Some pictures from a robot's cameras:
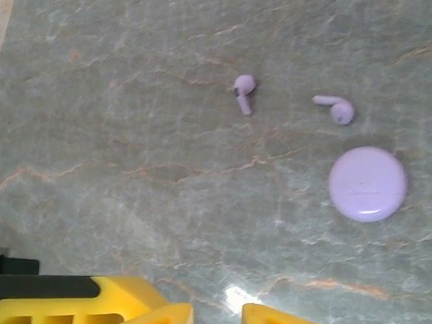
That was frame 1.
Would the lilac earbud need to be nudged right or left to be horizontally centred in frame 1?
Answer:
Left
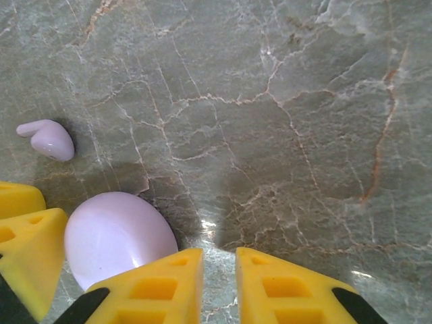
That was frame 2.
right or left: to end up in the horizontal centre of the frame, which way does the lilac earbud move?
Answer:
Right
